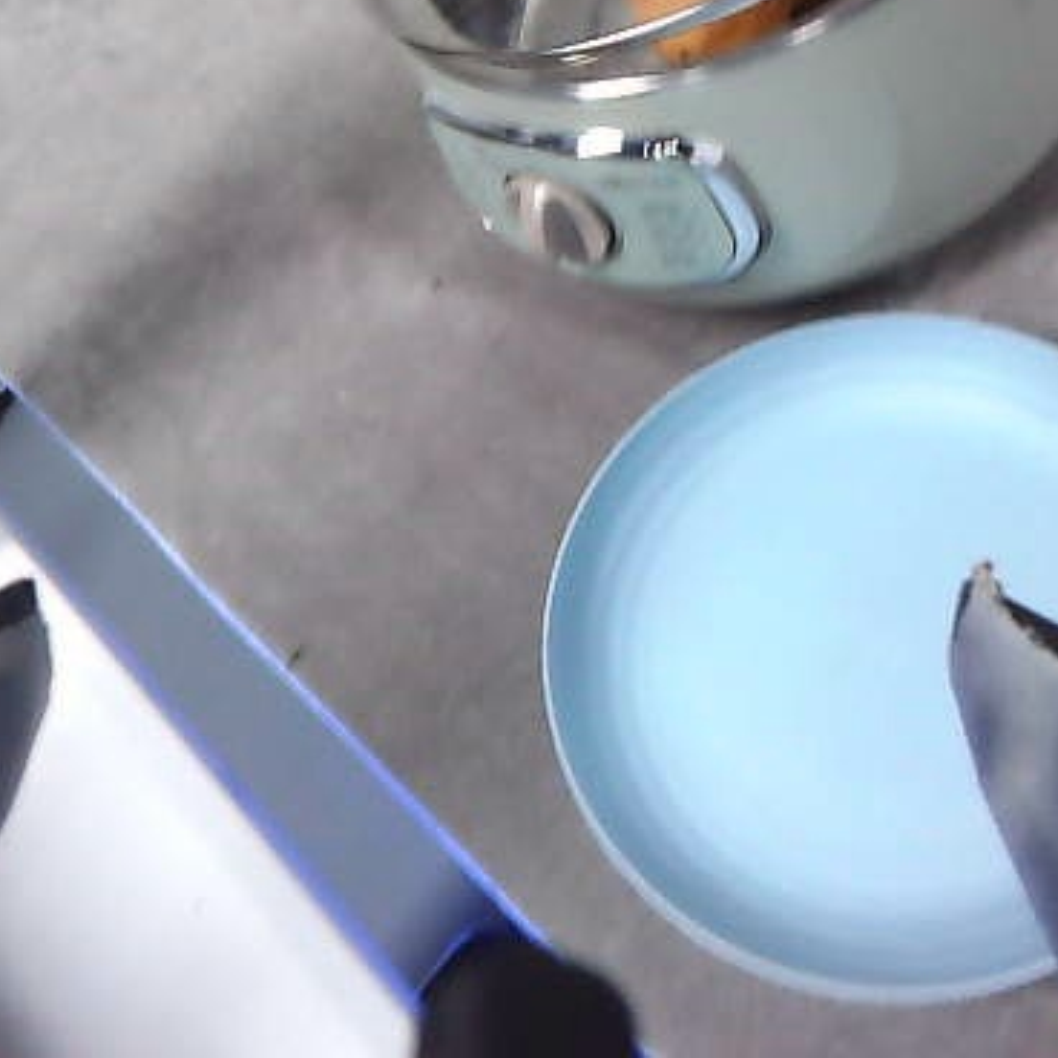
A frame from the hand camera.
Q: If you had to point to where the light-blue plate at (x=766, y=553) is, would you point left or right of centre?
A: Right
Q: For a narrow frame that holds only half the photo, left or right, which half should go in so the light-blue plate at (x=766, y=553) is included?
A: Right
